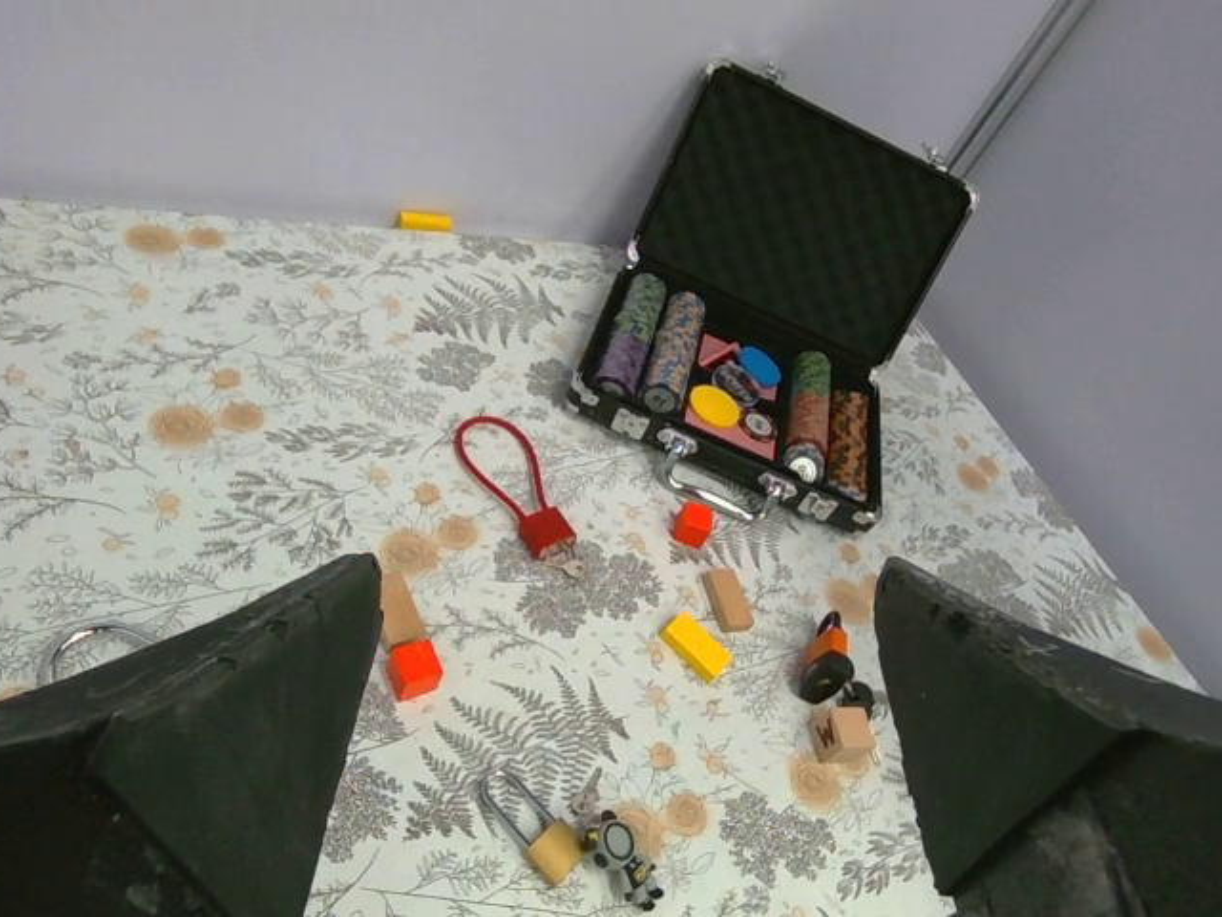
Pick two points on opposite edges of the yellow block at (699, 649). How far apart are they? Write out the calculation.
Real size ≈ 5.2 cm
Edge pixels: (670, 622), (723, 671)
Size in the image = √((723 − 670)² + (671 − 622)²) = 72 px
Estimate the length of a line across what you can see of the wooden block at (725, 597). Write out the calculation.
Real size ≈ 4.9 cm
Edge pixels: (715, 570), (738, 628)
Size in the image = √((738 − 715)² + (628 − 570)²) = 62 px
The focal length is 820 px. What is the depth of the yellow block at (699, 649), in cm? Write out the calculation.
Depth = focal length × real size ÷ size in the image = 820 × 5.2 ÷ 72 = 59.2 cm
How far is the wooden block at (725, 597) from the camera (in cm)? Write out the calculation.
Depth = focal length × real size ÷ size in the image = 820 × 4.9 ÷ 62 = 64.8 cm
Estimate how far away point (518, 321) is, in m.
0.77
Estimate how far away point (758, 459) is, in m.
0.71
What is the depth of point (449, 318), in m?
0.74
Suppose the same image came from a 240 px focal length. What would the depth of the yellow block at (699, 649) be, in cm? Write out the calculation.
Depth = focal length × real size ÷ size in the image = 240 × 5.2 ÷ 72 = 17.3 cm
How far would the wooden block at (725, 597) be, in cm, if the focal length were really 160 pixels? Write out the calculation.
Depth = focal length × real size ÷ size in the image = 160 × 4.9 ÷ 62 = 12.6 cm
